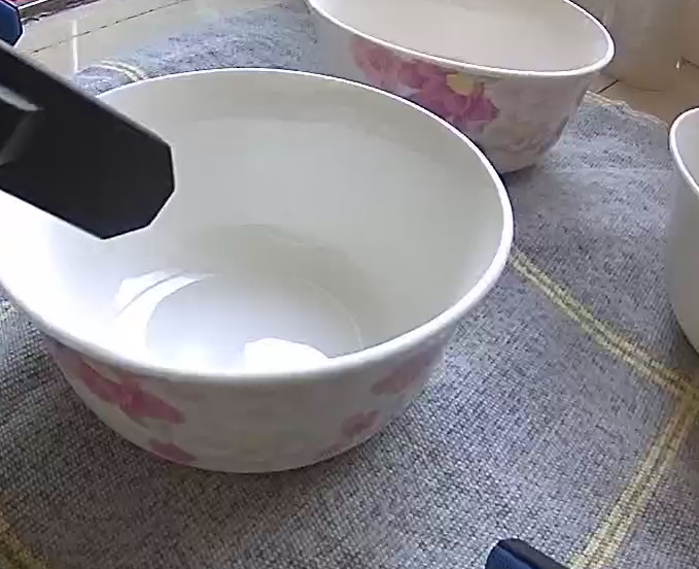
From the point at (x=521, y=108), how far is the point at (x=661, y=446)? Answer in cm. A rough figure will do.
Close to 11 cm.
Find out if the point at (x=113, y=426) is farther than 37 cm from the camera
nope
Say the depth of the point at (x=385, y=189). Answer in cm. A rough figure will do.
Looks like 19 cm.
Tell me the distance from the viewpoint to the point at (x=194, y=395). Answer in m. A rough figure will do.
Around 0.12 m.
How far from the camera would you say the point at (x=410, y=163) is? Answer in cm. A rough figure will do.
It's roughly 19 cm from the lens.
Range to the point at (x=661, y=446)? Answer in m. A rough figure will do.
The point at (x=661, y=446) sits about 0.18 m away.
